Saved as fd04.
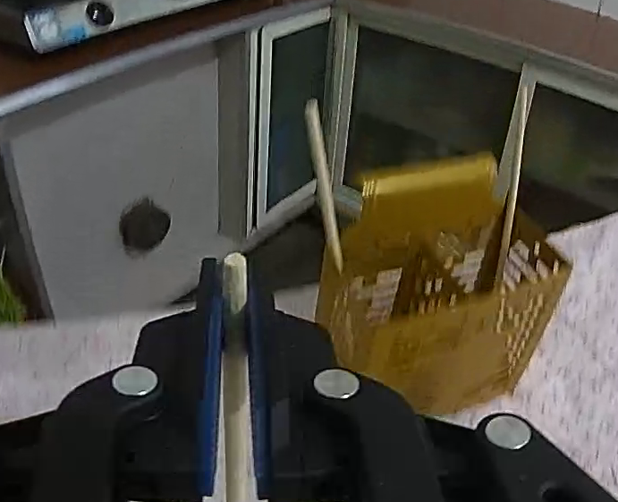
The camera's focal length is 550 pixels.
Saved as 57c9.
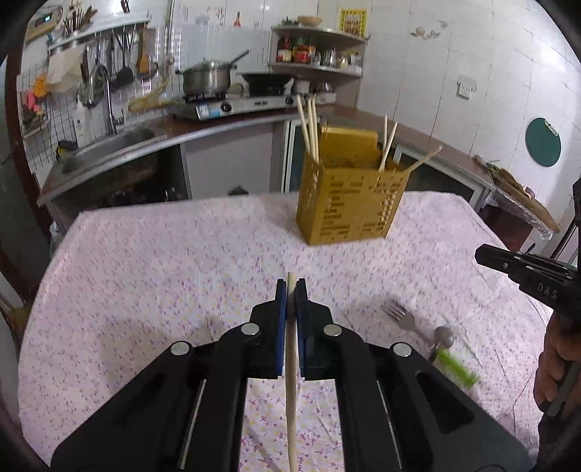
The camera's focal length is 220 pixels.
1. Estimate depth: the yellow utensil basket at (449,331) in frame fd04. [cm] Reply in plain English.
About 31.7 centimetres.
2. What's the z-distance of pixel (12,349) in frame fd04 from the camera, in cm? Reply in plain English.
Estimated at 39.5 centimetres.
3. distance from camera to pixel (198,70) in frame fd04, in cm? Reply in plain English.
The camera is 113.6 centimetres from pixel (198,70) in frame fd04.
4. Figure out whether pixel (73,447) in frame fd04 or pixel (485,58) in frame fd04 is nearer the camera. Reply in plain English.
Pixel (73,447) in frame fd04 is closer.
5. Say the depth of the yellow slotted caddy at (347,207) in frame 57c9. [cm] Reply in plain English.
Roughly 31.1 centimetres from the viewpoint.
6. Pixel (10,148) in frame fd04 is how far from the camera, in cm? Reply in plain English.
Pixel (10,148) in frame fd04 sits about 78.6 centimetres away.
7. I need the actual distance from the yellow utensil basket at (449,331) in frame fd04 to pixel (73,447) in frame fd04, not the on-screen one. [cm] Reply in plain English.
Just about 28.0 centimetres.
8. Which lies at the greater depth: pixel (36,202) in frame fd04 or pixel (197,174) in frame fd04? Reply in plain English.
Pixel (197,174) in frame fd04 is the more distant one.
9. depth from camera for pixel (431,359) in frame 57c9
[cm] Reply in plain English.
About 20.4 centimetres from the camera.
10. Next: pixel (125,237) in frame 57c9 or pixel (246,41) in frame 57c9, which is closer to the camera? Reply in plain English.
Pretty sure it's pixel (125,237) in frame 57c9.
